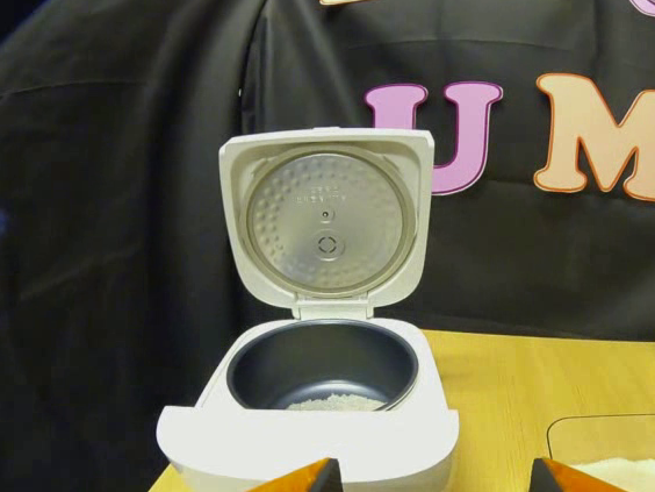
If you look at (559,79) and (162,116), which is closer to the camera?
(559,79)

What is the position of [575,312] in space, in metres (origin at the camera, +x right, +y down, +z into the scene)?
(0.521, 0.148, 0.647)

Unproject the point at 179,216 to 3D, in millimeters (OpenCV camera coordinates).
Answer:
(-322, -81, 756)

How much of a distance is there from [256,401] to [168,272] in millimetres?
478

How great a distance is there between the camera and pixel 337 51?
2.517 feet

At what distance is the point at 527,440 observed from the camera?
357 millimetres

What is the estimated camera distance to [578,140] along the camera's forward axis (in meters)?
0.576

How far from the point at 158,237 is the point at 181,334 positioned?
244 mm

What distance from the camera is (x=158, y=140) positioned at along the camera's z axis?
68.6 cm

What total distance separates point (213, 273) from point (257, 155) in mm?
498

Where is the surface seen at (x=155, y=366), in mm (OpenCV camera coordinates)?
(-399, 267, 719)

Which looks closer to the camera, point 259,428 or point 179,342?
point 259,428

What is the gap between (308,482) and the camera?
0.111 meters

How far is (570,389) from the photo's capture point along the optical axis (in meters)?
0.445

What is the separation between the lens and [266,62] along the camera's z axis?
780mm

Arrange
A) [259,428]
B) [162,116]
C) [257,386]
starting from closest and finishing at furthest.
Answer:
[259,428]
[257,386]
[162,116]

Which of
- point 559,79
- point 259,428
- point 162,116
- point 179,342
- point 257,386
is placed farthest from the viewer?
point 179,342

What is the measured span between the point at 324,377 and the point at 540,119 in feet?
2.128

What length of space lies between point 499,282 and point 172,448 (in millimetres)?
702

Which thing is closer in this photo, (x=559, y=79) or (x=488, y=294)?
(x=559, y=79)

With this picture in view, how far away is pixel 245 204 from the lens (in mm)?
417

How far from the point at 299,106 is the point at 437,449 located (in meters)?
0.809

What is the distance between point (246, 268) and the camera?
447 millimetres
